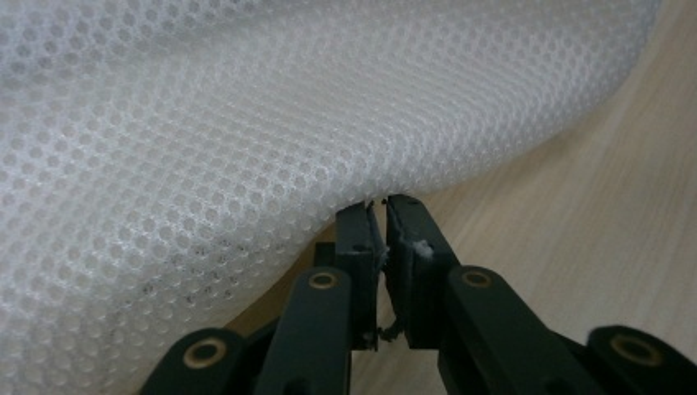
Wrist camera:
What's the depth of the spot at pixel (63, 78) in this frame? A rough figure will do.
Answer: 4 inches.
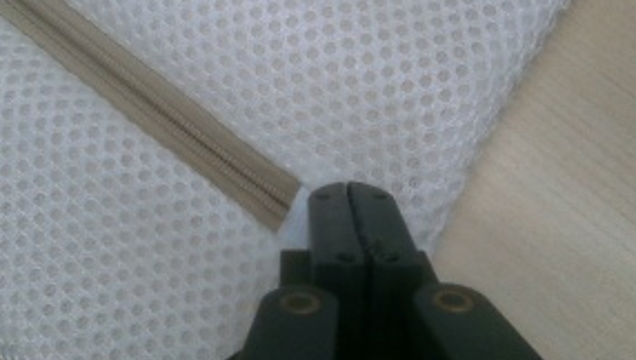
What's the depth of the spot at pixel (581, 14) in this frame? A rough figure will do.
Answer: 5 inches.
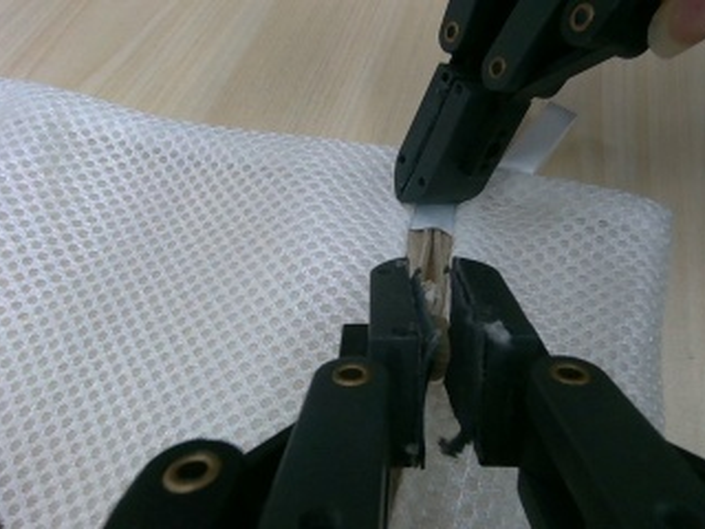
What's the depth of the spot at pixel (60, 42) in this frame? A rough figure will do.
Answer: 8 inches.
